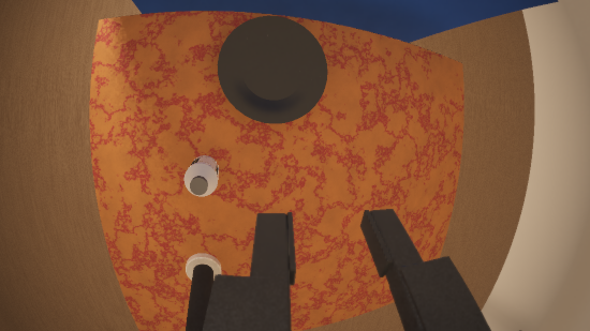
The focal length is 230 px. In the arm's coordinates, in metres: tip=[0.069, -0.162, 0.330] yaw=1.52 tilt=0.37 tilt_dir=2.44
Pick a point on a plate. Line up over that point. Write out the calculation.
Plate: at (273, 70)
Spot straight below the gripper: (245, 139)
Offset right in the picture ≈ 0.058 m
Offset up in the picture ≈ 0.152 m
Picture right, in the arm's axes = (cos(yaw), sin(yaw)) = (cos(1.52), sin(1.52)) = (0.051, 0.999)
Picture up, in the arm's axes = (-sin(yaw), cos(yaw)) = (-0.999, 0.051)
Move = offset right × picture right + offset up × picture up = 0.058 × (0.051, 0.999) + 0.152 × (-0.999, 0.051) = (-0.149, 0.066) m
New position = tip + move = (0.069, -0.162) + (-0.149, 0.066) = (-0.080, -0.096) m
Distance to move = √((-0.149)² + 0.066²) = 0.163 m
Already lined up (within 0.02 m)? 0.163 ≥ 0.02, so no
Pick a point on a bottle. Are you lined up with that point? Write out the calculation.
Bottle: at (202, 176)
Spot straight below the gripper: (245, 139)
Offset right in the picture ≈ -0.086 m
Offset up in the picture ≈ -0.050 m
Picture right, in the arm's axes = (cos(yaw), sin(yaw)) = (cos(1.52), sin(1.52)) = (0.051, 0.999)
Picture up, in the arm's axes = (-sin(yaw), cos(yaw)) = (-0.999, 0.051)
Move = offset right × picture right + offset up × picture up = -0.086 × (0.051, 0.999) + (-0.050) × (-0.999, 0.051) = (0.046, -0.088) m
New position = tip + move = (0.069, -0.162) + (0.046, -0.088) = (0.115, -0.250) m
Distance to move = √(0.046² + (-0.088)²) = 0.099 m
Lined up (within 0.02 m)? 0.099 ≥ 0.02, so no
